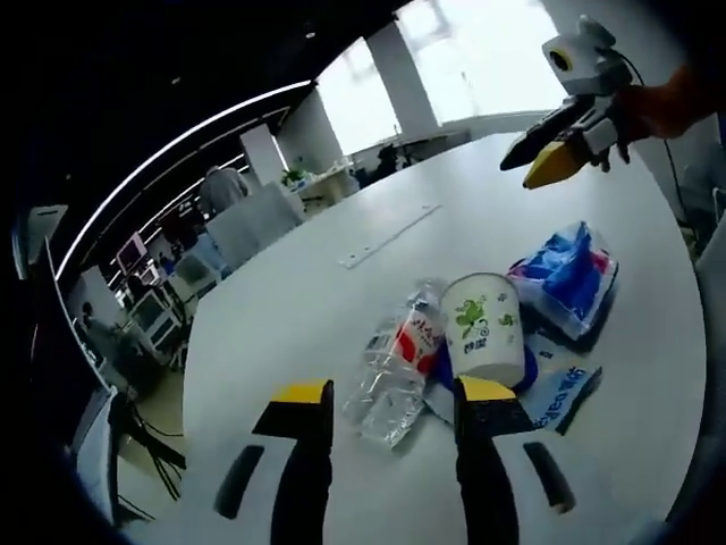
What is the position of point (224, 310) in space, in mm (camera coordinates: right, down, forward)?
(-444, 86, 548)

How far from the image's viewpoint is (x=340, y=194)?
12.273 ft

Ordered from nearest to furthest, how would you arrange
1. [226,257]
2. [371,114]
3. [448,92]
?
1. [226,257]
2. [448,92]
3. [371,114]

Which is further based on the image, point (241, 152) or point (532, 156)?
point (241, 152)

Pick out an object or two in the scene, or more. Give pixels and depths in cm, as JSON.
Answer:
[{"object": "white worktop", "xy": [284, 307], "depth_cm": 43.1}, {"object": "crushed bottle", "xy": [397, 361], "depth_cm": 17.8}]

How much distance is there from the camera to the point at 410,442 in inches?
6.60

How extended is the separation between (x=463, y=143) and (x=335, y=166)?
2005mm

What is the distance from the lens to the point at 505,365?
13.4cm

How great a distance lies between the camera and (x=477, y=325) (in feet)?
0.517

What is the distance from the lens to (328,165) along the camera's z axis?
15.095 ft

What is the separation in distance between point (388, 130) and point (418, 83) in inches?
38.50

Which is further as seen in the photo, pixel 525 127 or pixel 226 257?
pixel 525 127

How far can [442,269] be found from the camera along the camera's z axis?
1.141ft

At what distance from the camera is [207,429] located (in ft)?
0.750

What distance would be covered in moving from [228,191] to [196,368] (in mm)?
2284

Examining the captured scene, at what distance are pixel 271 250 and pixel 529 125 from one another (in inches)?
94.40

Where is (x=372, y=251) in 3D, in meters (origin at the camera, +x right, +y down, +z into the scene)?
(-0.026, -0.056, 0.482)

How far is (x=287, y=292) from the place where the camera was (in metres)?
0.477
